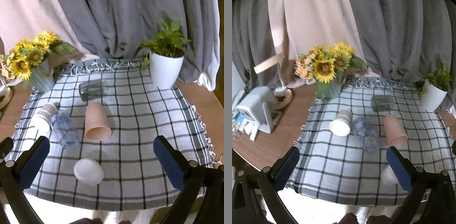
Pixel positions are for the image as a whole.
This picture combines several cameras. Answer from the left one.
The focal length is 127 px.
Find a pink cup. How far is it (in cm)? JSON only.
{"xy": [96, 122], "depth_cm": 33.9}
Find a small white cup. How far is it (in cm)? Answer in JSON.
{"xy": [89, 170], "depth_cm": 25.7}
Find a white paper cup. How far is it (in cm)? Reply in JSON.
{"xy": [43, 116], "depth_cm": 38.9}
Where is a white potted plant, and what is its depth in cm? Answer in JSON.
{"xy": [166, 66], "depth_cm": 39.7}
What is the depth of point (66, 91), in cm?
56.4
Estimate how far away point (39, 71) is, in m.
0.48
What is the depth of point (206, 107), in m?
0.38
